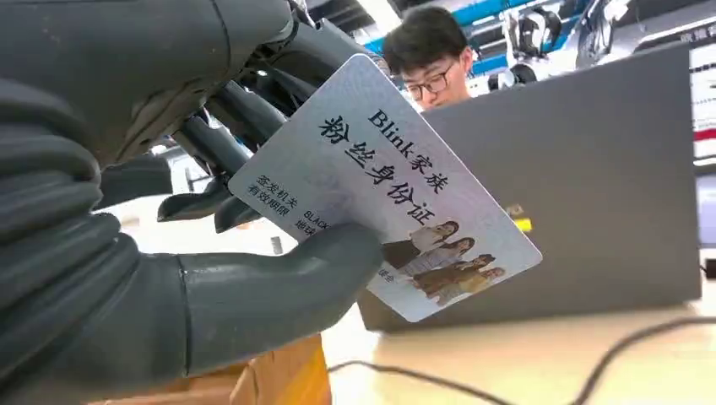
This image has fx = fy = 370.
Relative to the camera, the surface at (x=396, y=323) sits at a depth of 45.5 cm.
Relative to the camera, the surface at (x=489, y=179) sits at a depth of 37.6 cm.
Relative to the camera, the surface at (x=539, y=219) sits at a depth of 37.5 cm.
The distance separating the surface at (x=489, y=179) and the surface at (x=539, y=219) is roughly 6.7 cm.
